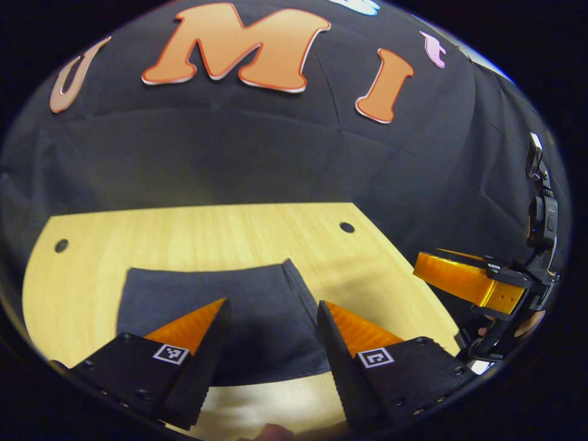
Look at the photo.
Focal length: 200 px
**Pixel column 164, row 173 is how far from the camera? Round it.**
41 centimetres

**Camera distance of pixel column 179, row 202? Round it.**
49 centimetres

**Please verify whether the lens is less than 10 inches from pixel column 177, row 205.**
no

